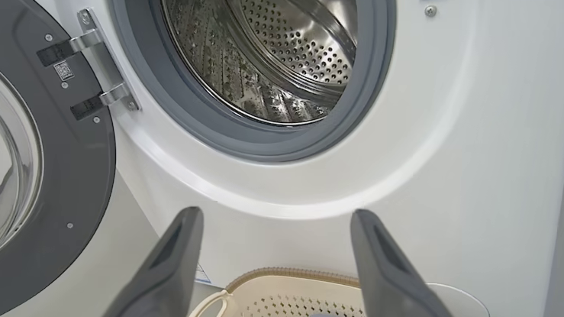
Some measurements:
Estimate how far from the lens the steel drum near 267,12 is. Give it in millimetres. Approximately 689 mm.
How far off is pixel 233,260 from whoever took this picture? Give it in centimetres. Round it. About 61 cm.
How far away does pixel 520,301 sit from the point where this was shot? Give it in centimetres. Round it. 41 cm.
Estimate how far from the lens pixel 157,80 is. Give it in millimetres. Depth: 465 mm.
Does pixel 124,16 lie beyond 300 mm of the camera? yes
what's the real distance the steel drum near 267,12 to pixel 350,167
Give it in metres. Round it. I get 0.40 m.
